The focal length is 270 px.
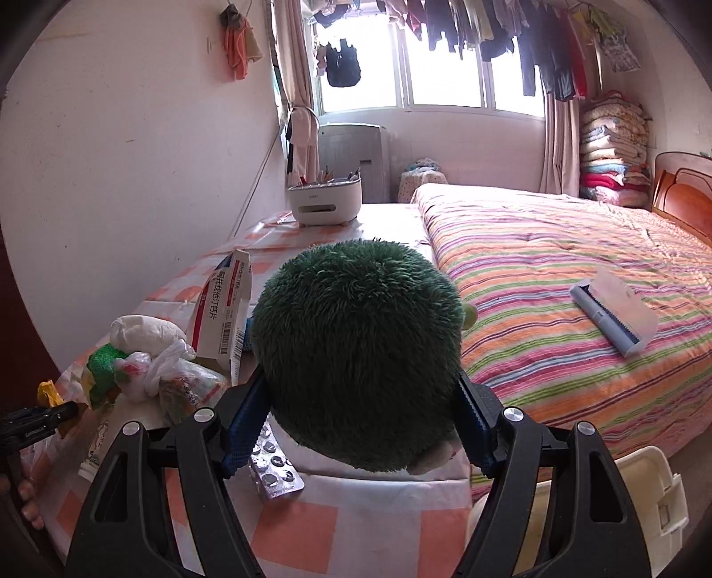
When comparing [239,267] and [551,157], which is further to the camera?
[551,157]

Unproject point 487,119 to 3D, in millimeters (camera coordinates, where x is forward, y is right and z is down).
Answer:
(1983, 1214, -1622)

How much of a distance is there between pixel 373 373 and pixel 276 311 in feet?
0.135

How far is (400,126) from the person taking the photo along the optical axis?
2190 mm

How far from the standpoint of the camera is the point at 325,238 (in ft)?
2.146

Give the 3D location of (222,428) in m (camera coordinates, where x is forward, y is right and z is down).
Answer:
(0.067, -0.040, 0.041)

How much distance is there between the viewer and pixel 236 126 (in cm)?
96.9

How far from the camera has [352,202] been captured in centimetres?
72.3

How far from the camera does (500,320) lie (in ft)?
1.054

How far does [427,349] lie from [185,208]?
958 millimetres

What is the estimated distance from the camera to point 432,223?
0.798m

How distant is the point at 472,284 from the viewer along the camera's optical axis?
42.1cm

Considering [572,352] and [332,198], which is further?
[332,198]

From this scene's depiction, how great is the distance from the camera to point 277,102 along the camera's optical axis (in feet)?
4.224

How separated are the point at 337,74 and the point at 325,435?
6.283ft

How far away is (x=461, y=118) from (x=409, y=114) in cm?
49.3

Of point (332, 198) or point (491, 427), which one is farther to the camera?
point (332, 198)
